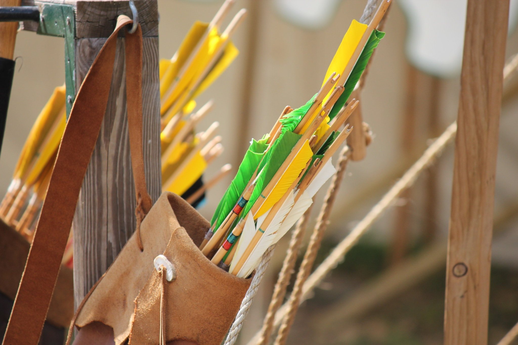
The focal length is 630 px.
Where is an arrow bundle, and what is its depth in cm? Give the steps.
Location: (289, 161)
Opposite edges: (222, 267), (384, 8)
Span in the image = sqrt((384 - 222)^2 + (267 - 8)^2) = 305 px
True span: about 31.3 cm
Depth = focal length * true span / span in the image = 630 * 31.3 / 305 = 64.7 cm
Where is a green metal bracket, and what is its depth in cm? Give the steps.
Location: (67, 30)
Opposite edges: (55, 4), (67, 118)
Span in the image = sqrt((67 - 55)^2 + (118 - 4)^2) = 115 px
True span: about 13.1 cm
Depth = focal length * true span / span in the image = 630 * 13.1 / 115 = 71.8 cm
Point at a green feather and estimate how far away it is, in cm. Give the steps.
Location: (240, 180)
Opposite edges: (214, 227), (266, 134)
Span in the image = sqrt((266 - 214)^2 + (227 - 134)^2) = 107 px
True span: about 11.4 cm
Depth = focal length * true span / span in the image = 630 * 11.4 / 107 = 67.1 cm
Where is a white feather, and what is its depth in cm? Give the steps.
Location: (266, 238)
Opposite edges: (241, 277), (292, 190)
Span in the image = sqrt((292 - 241)^2 + (277 - 190)^2) = 101 px
True span: about 10.3 cm
Depth = focal length * true span / span in the image = 630 * 10.3 / 101 = 64.2 cm
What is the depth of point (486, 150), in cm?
73.6
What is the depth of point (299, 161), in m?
0.625
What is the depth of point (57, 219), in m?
0.711
